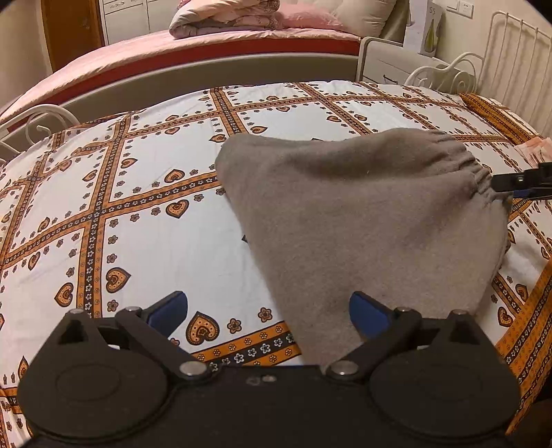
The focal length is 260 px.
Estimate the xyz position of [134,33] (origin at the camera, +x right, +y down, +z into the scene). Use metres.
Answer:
(-1.808, -2.667, 2.255)

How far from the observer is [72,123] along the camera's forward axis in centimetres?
43.9

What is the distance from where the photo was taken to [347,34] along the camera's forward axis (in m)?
1.030

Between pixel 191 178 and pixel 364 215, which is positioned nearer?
pixel 364 215

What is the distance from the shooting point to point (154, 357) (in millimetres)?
62

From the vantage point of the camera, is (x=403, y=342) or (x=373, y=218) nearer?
(x=403, y=342)

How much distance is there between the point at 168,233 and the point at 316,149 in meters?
0.162

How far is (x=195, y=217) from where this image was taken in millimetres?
252

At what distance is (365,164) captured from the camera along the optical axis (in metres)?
0.228

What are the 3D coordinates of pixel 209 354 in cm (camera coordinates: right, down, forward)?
(-4.5, 8.7, 16.8)

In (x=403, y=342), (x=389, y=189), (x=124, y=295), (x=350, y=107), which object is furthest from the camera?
(x=350, y=107)

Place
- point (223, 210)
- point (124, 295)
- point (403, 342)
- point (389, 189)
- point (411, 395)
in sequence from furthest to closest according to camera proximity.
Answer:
point (223, 210)
point (389, 189)
point (124, 295)
point (403, 342)
point (411, 395)

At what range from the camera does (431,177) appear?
22.7cm

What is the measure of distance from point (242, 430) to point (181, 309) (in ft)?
0.316

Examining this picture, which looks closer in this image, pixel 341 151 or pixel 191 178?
pixel 341 151

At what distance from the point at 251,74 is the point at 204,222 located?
3.214 feet

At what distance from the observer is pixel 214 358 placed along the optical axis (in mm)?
167

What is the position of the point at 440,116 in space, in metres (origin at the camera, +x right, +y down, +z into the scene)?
(0.424, -0.293, 0.490)

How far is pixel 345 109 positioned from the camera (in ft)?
1.454

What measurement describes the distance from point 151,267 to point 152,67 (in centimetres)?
101.8

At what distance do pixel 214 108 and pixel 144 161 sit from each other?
0.194 m

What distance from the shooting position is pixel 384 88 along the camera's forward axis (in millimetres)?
585

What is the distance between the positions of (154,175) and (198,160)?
0.199ft
